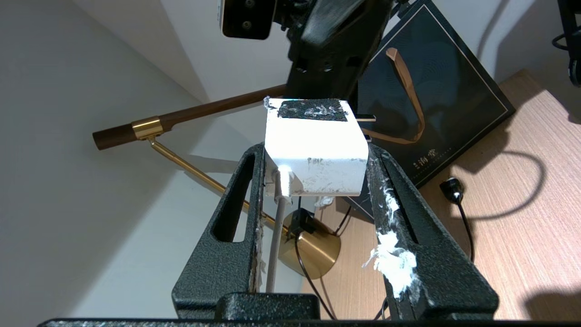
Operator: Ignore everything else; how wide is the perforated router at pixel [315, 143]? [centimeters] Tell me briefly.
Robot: The width of the perforated router at pixel [315, 143] is 4.6 centimeters.
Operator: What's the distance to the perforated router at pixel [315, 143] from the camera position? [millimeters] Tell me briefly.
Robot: The distance from the camera to the perforated router at pixel [315, 143] is 134 millimeters.
